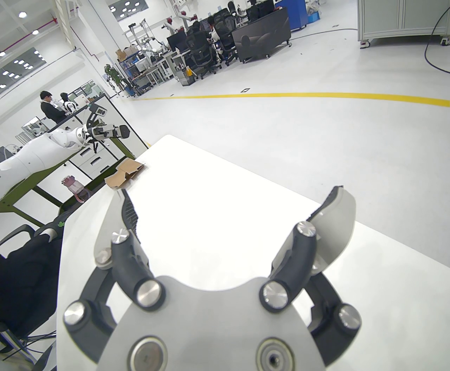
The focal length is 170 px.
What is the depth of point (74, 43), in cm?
496.6
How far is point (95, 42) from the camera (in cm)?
509.7
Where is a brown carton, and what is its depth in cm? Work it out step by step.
Location: (128, 168)
Edges: (109, 186), (135, 160)
Size in pixels = sqrt((135 - 109)^2 + (186 - 160)^2) = 37 px
True size: about 14.1 cm
Depth = focal length * true size / size in pixels = 170 * 14.1 / 37 = 64.8 cm
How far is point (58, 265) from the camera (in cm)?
57.9
